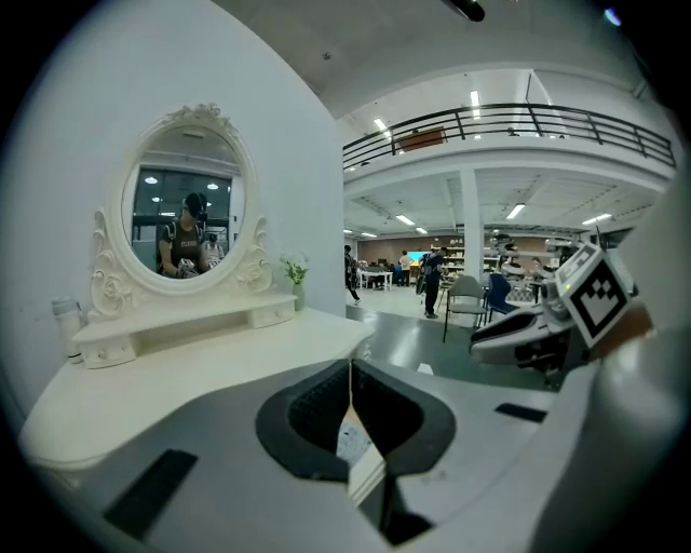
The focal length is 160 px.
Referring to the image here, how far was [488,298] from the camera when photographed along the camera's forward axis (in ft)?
5.605

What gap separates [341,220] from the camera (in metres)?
1.097

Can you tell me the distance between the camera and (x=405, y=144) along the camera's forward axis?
2.516 m

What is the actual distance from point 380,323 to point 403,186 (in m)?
2.604

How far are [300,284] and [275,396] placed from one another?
689 mm

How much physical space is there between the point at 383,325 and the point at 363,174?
2.859 m

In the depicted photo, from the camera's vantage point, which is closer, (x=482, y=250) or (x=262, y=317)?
(x=262, y=317)

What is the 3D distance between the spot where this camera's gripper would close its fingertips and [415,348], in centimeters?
201.1

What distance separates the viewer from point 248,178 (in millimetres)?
536

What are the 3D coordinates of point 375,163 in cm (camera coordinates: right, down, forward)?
(52.9, -217.9, 268.6)

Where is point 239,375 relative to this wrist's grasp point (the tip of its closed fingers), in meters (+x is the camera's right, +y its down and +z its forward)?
(-0.234, 0.150, 0.163)

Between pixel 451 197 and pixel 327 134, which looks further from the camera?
pixel 451 197

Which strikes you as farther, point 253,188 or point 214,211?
point 253,188

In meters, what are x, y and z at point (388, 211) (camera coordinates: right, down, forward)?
(1.097, -1.806, 4.110)

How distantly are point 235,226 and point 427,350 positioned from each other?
2058mm

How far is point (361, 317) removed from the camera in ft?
10.052

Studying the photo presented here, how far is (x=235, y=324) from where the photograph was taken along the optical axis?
53.1 cm

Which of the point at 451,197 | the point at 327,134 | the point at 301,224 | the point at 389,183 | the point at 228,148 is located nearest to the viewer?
the point at 228,148

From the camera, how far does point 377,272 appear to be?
443.6cm

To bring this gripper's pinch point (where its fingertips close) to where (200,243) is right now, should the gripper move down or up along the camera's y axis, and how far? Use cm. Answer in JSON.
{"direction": "up", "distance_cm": 17.7}

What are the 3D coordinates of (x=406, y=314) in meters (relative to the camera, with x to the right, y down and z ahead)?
(1.188, 0.736, 3.112)

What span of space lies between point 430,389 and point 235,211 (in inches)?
29.44

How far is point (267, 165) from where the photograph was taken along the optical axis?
0.596m

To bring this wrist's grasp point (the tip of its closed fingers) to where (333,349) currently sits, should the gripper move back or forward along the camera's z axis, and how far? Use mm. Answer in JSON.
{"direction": "forward", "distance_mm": 293}

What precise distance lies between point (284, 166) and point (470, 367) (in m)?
2.114

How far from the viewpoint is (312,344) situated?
1.415 feet

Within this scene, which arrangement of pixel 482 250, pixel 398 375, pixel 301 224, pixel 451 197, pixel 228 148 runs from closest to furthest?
pixel 398 375, pixel 228 148, pixel 301 224, pixel 482 250, pixel 451 197
